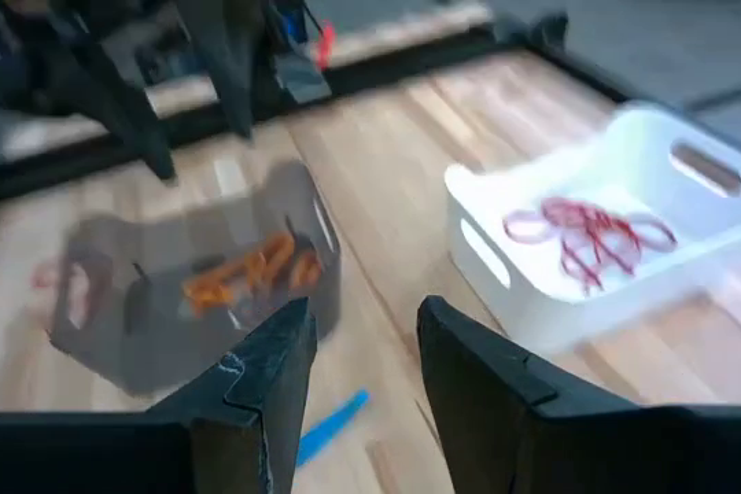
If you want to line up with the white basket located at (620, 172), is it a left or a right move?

Right, as far as I can tell.

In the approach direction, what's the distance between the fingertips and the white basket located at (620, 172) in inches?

About 11.7in along the axis.

